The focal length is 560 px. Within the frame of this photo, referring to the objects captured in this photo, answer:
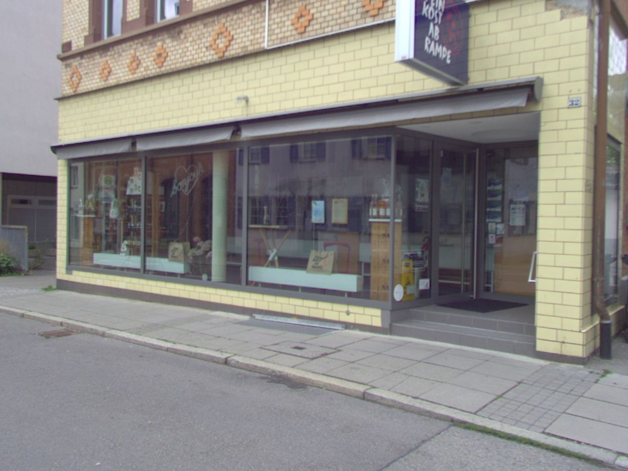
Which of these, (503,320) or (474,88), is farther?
(503,320)

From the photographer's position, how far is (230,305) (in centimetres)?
892

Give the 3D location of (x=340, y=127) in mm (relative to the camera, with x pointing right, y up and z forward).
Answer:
(341, 1409, 7574)

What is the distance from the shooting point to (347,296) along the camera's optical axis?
7.62m

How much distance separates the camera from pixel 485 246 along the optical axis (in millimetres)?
8563

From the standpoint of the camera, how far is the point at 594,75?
231 inches

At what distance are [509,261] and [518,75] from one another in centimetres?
335

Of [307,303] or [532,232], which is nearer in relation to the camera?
[307,303]

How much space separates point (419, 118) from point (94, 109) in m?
7.04

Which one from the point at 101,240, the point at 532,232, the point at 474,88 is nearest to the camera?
the point at 474,88

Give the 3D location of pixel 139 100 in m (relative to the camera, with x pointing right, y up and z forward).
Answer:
(-3.20, 2.40, 10.11)

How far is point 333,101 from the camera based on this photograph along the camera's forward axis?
25.0ft

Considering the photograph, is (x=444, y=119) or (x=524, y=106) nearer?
(x=524, y=106)

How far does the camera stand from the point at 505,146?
8.80 metres

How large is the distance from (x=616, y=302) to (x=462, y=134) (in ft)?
9.68

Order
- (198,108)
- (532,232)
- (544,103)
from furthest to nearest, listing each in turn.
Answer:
1. (198,108)
2. (532,232)
3. (544,103)

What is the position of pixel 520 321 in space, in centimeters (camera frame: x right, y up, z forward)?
(304, -123, 858)

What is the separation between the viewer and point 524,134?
26.0 feet

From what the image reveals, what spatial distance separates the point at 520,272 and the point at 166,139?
5984 millimetres

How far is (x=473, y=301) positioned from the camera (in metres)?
8.15

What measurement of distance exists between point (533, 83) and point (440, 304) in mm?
3079

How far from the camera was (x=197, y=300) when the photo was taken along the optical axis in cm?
923

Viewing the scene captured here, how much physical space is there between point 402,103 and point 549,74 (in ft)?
5.26
